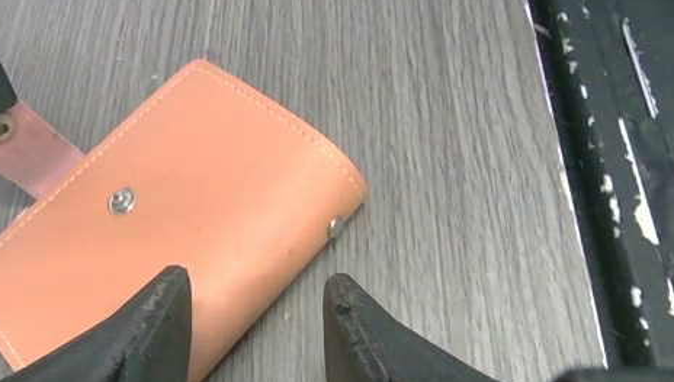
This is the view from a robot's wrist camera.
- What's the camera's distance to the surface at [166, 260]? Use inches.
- 6.6 inches
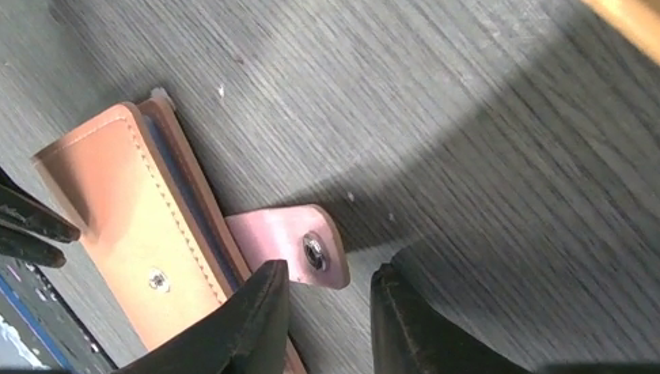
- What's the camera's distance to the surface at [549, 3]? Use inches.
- 3.7 inches
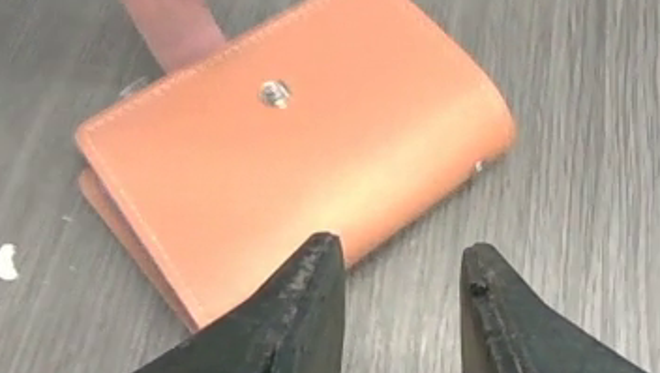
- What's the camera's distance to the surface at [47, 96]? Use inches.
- 10.1 inches
